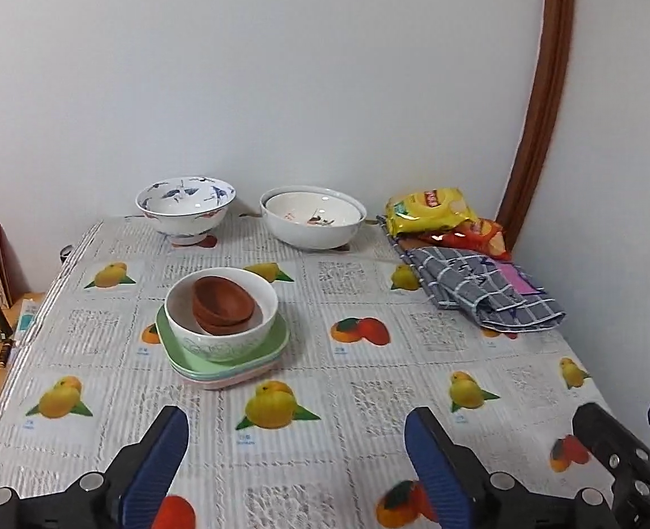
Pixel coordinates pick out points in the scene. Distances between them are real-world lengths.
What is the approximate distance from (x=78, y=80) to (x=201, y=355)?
1.940 feet

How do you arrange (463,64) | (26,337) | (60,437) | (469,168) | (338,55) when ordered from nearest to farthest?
1. (60,437)
2. (26,337)
3. (338,55)
4. (463,64)
5. (469,168)

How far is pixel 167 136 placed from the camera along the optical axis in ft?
1.930

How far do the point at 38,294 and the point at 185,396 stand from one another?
671mm

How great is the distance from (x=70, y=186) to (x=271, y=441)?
0.654 m

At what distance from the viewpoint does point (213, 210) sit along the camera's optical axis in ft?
1.732

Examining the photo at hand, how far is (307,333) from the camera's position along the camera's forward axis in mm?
434

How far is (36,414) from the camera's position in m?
0.250

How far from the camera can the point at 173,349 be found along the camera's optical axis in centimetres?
32.2

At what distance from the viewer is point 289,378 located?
370 mm

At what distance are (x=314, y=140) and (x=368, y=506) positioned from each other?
624mm

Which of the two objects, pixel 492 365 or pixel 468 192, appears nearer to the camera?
pixel 492 365

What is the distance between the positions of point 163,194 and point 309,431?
0.514 metres

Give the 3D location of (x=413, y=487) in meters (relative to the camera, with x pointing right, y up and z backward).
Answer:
(0.090, -0.209, -0.276)

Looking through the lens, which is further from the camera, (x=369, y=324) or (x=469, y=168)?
(x=469, y=168)

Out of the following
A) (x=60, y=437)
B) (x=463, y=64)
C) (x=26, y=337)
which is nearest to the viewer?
(x=60, y=437)

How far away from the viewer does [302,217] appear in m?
0.692

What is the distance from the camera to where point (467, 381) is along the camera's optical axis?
406mm

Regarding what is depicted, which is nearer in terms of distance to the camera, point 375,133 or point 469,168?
point 375,133

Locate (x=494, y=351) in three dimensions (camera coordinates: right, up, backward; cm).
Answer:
(26.0, -12.1, -46.6)

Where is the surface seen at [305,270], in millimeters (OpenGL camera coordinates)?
(-31, -9, -552)

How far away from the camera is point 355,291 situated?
1.738ft

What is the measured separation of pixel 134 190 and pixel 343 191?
1.438ft
